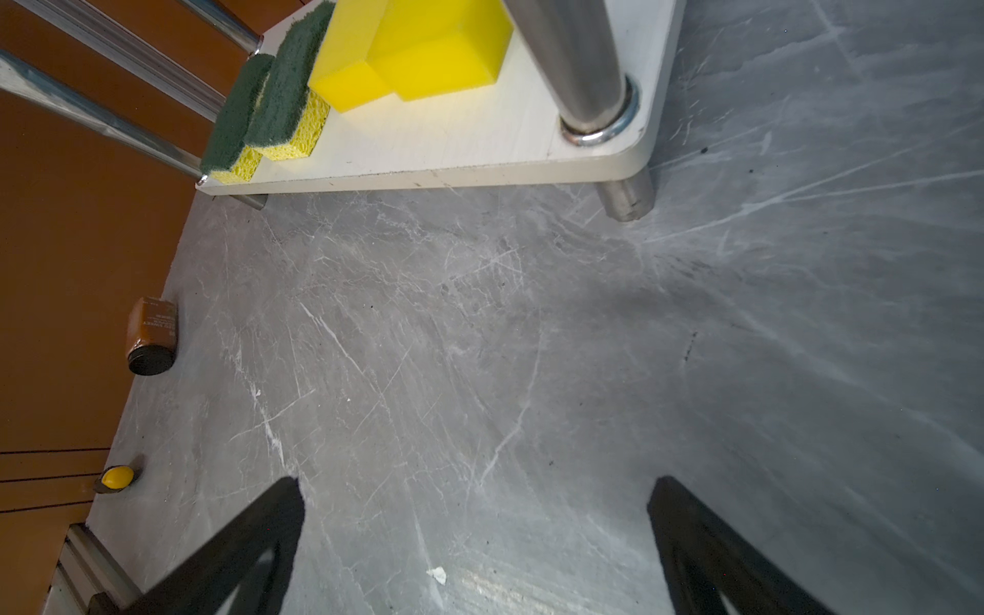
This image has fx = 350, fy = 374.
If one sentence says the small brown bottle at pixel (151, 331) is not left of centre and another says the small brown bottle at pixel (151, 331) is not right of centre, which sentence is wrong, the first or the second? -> the first
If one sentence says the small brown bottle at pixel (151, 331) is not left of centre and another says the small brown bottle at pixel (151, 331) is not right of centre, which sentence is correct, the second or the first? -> the second
